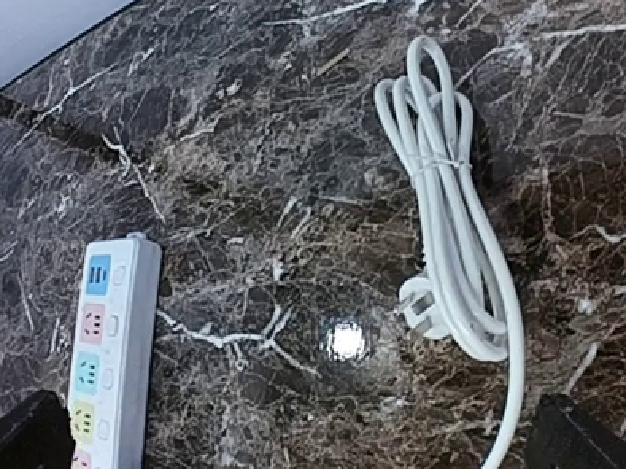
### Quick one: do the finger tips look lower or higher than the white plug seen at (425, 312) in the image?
lower

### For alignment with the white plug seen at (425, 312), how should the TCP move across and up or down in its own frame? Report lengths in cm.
right by 6.2 cm / down by 9.6 cm

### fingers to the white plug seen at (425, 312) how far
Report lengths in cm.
18.1 cm

